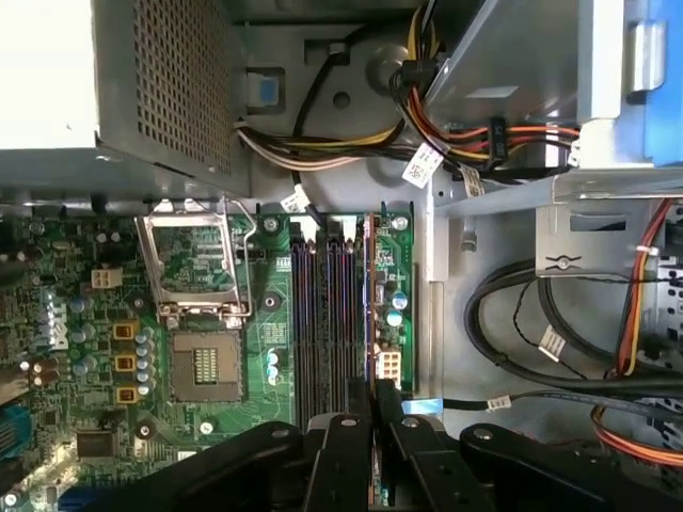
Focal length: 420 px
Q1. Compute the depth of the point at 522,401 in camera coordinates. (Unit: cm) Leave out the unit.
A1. 25.7

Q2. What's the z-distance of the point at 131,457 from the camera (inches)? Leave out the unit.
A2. 9.7

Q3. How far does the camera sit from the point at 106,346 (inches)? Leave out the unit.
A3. 9.5

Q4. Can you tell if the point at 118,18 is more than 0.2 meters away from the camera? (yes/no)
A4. no

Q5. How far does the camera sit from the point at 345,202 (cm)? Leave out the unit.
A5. 24.5

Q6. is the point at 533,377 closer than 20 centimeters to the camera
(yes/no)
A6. no

